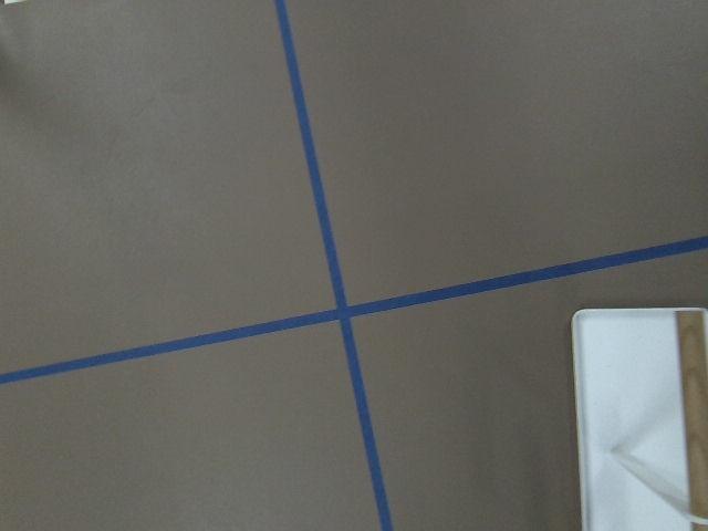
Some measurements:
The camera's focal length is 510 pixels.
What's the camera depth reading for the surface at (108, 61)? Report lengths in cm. 46.1 centimetres
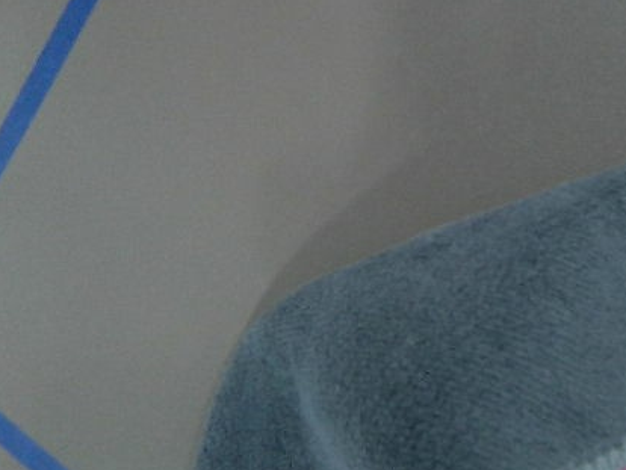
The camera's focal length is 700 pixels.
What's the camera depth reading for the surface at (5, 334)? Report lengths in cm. 26.8 centimetres
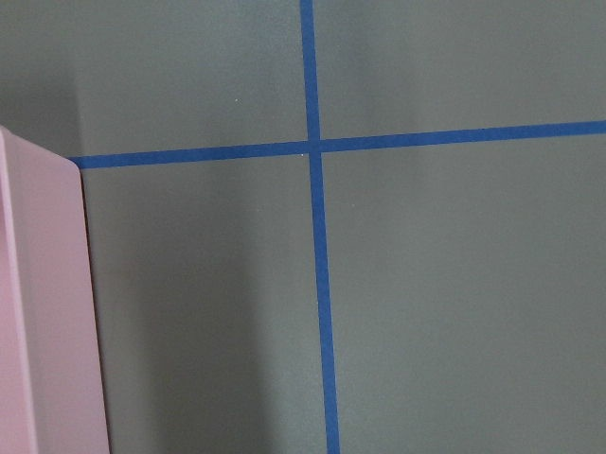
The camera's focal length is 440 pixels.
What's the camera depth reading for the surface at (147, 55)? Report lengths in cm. 35.0 centimetres
